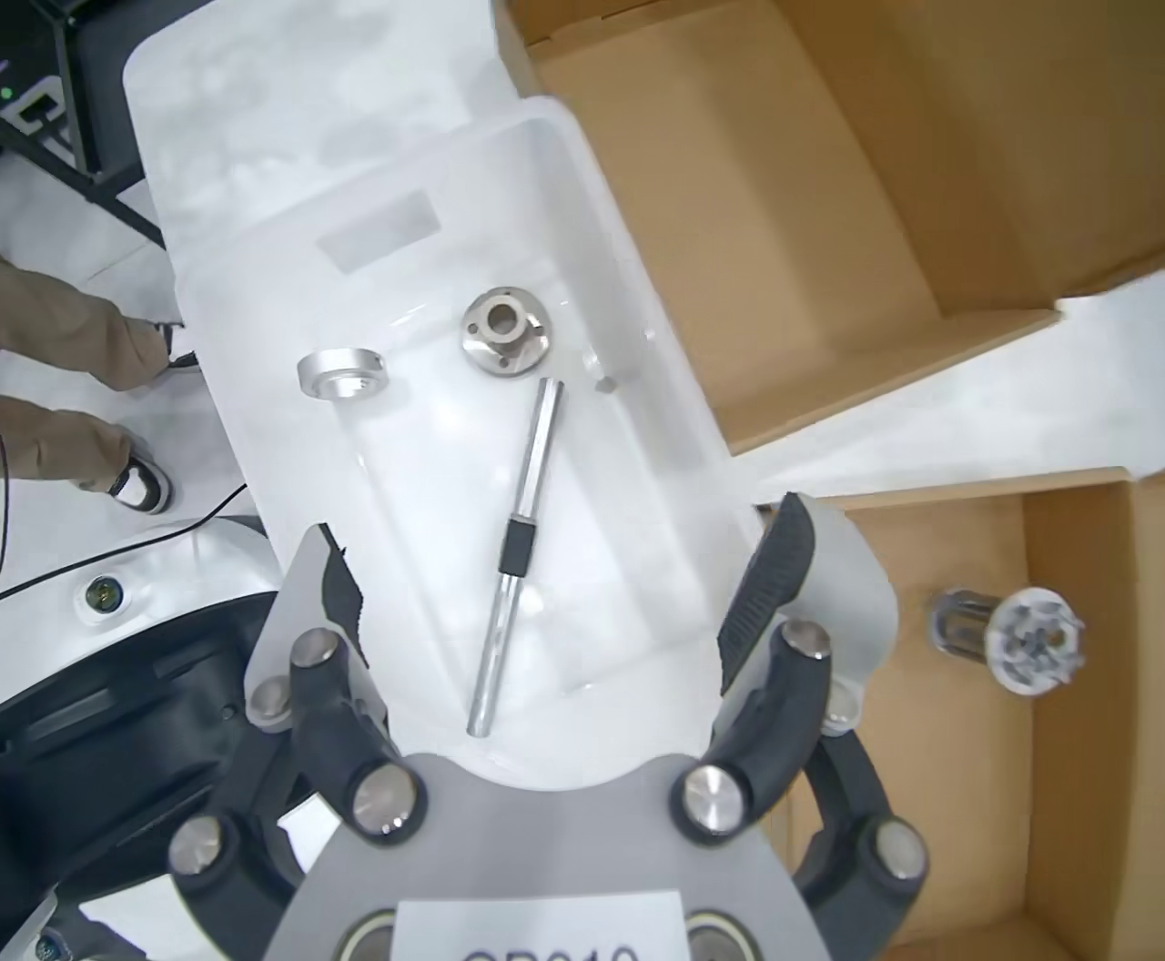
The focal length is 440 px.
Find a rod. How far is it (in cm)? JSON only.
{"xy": [518, 547], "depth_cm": 26.1}
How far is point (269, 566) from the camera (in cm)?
56.4
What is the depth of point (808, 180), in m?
0.274
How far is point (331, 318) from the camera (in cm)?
28.0
